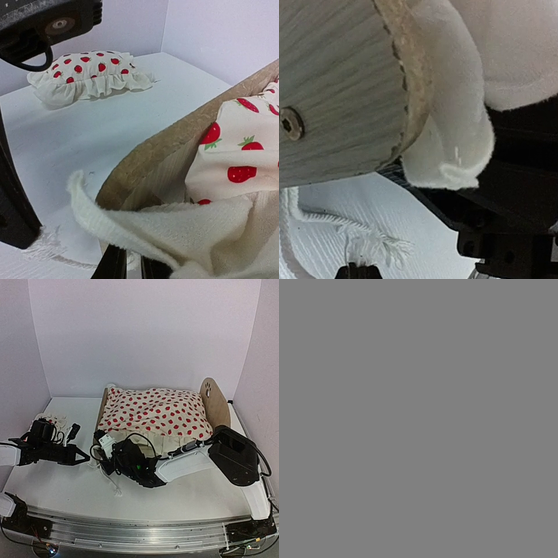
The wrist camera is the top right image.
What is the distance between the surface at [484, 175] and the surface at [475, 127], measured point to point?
About 3 centimeters
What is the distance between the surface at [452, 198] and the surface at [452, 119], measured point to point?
About 7 centimeters
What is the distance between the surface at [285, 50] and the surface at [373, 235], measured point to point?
About 19 centimeters
